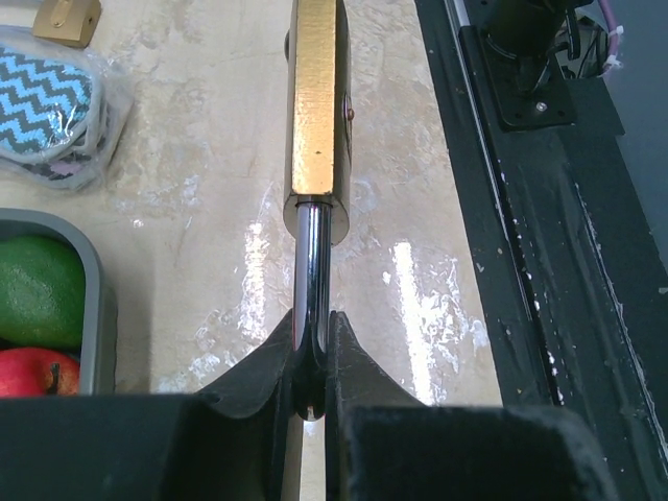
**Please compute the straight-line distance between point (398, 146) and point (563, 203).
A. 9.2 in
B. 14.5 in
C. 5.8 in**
C

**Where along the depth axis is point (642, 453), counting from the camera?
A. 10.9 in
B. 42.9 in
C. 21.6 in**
A

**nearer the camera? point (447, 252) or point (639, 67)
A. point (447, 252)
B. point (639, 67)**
A

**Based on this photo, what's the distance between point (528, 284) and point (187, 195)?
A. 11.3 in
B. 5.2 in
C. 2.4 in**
A

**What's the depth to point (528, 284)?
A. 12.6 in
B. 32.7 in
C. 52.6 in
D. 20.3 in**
A

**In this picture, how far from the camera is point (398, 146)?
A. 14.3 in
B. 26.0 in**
A

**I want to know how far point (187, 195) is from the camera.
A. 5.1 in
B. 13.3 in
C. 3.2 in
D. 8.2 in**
B

